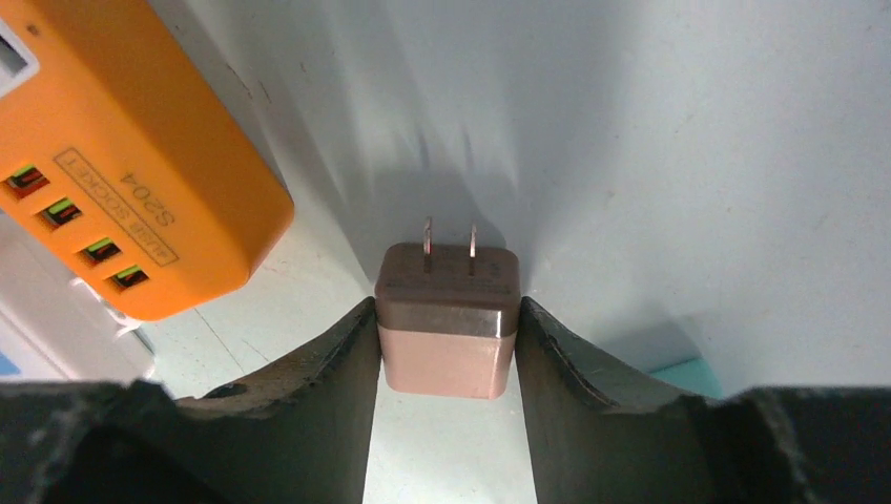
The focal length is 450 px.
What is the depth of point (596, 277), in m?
0.146
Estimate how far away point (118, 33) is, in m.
0.099
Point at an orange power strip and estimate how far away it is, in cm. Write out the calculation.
Position in the image: (140, 186)
Edge pixels: (17, 220), (204, 82)
Span in pixels = sqrt((204 - 17)^2 + (220 - 82)^2) = 232 px
Real span ≈ 5.7 cm
Depth = focal length * real span / span in pixels = 450 * 5.7 / 232 = 11.1 cm
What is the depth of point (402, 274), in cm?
12.8
